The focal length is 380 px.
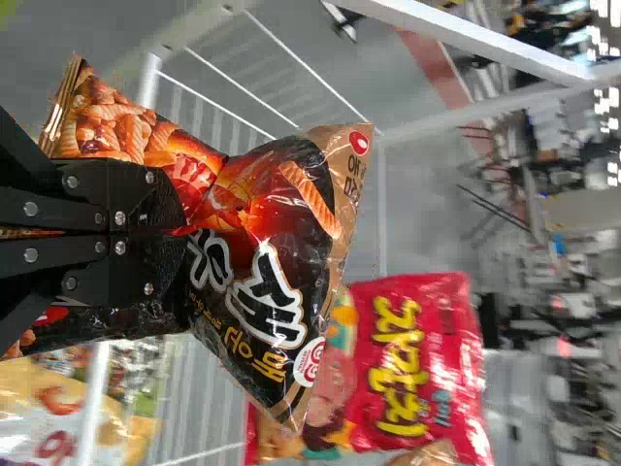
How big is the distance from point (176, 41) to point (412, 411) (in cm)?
38.1

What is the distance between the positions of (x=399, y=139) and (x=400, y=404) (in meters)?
0.292

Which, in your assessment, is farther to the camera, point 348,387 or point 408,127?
point 408,127

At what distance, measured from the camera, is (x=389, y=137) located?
1.518ft

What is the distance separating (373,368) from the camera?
348mm

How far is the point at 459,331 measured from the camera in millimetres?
362

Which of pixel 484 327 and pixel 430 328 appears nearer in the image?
pixel 430 328

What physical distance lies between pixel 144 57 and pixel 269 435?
1.189 feet

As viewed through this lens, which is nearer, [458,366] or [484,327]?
[458,366]

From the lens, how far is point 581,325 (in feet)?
11.045

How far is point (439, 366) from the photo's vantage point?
0.346 m

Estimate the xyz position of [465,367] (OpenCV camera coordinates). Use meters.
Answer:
(0.137, 0.125, 0.346)

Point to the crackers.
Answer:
(282,222)

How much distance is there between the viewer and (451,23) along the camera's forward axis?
29.8 centimetres

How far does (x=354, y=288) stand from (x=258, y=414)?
15.2 cm

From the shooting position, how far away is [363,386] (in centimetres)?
34.5

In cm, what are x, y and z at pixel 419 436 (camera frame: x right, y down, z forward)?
(9.2, 18.2, 33.4)

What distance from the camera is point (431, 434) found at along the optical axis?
333mm
